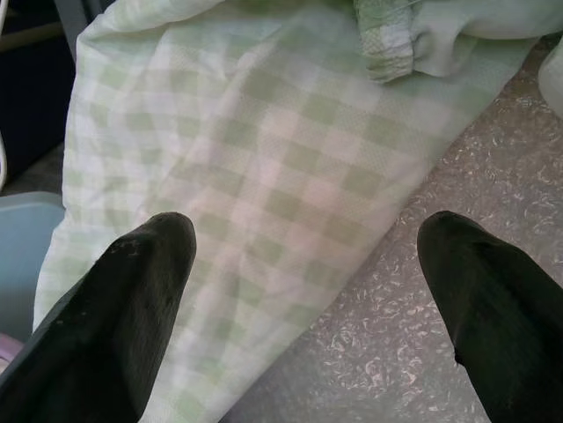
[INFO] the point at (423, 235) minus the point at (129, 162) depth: -11.3 cm
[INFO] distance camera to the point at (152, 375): 7.3 cm
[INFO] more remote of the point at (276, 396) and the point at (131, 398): the point at (276, 396)
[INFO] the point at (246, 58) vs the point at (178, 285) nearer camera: the point at (178, 285)
